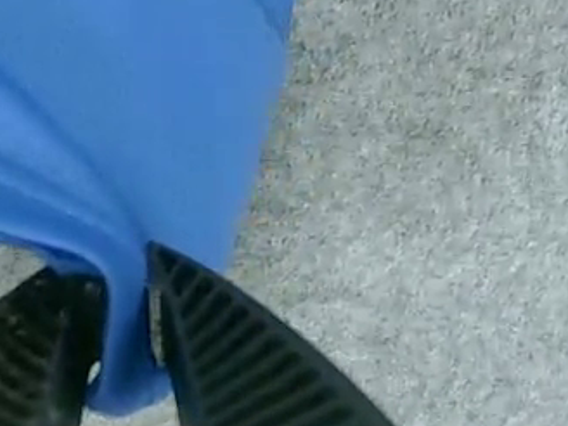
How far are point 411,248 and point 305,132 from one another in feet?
0.195

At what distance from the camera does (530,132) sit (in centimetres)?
27.4

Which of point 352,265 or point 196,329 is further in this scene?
point 352,265

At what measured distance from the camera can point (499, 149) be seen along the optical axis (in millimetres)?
271

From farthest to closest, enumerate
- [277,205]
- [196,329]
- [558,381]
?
[558,381]
[277,205]
[196,329]

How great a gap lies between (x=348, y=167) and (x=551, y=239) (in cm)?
8.4

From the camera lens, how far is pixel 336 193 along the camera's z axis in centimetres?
25.6

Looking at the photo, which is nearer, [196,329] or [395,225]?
[196,329]

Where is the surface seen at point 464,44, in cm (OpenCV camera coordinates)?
(5.6, -5.3, 25.4)

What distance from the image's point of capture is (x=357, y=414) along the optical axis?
0.316 feet

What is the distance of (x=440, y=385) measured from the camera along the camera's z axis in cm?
29.9

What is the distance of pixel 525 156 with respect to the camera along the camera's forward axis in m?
0.276

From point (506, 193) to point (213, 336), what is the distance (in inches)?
7.41

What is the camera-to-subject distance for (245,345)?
0.109 meters

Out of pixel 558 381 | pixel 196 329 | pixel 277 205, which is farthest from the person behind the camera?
pixel 558 381

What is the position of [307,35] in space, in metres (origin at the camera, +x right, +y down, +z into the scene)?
(0.007, -0.052, 0.232)

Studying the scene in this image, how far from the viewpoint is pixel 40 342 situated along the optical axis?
0.107 m

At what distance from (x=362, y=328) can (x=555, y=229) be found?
0.076 m

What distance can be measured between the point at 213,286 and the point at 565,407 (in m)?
0.235

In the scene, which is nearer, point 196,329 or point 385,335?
point 196,329

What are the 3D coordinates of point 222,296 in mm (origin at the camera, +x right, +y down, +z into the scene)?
(-9, 13, 120)

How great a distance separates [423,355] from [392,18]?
121 mm

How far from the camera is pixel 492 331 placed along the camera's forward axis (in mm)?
294
